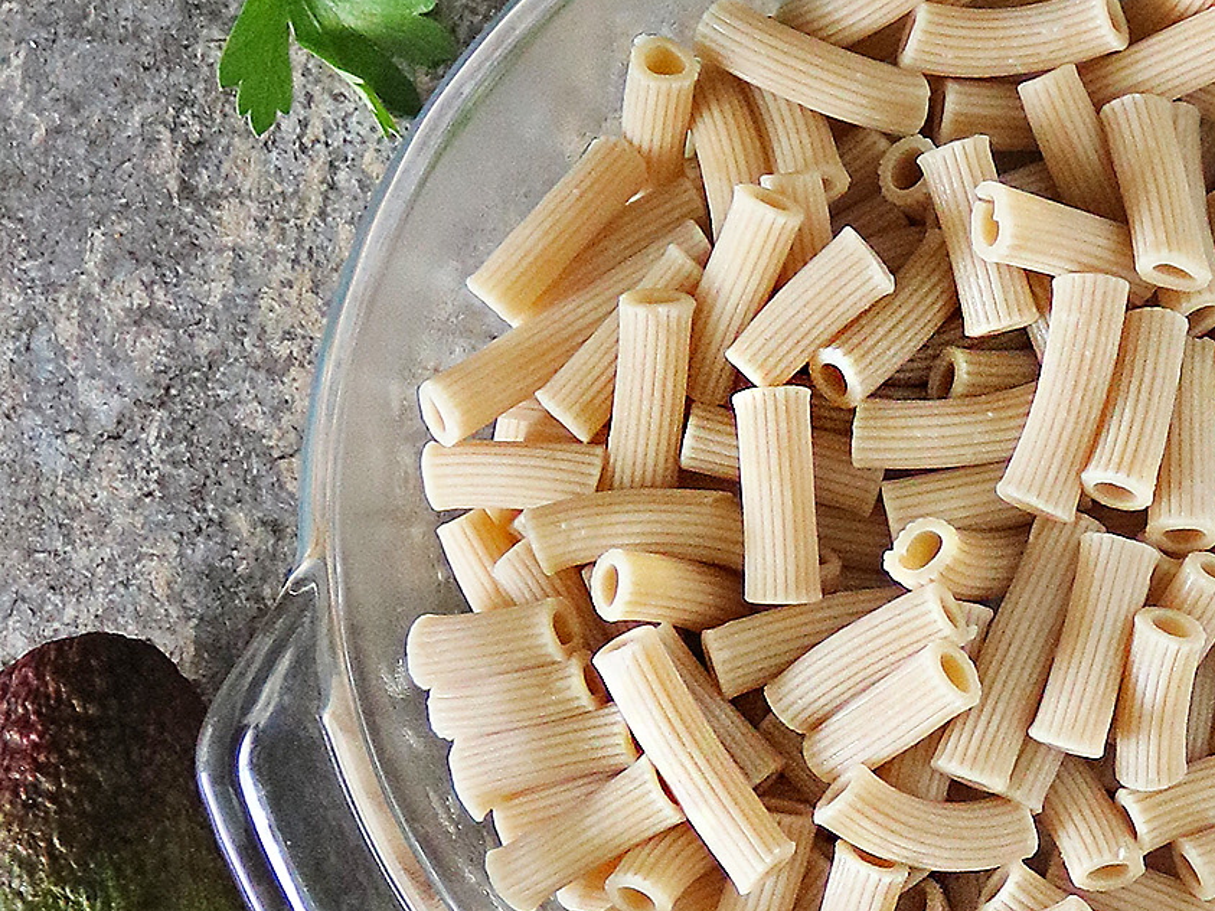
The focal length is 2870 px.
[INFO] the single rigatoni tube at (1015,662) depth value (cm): 43.0
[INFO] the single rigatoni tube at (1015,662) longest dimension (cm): 4.1
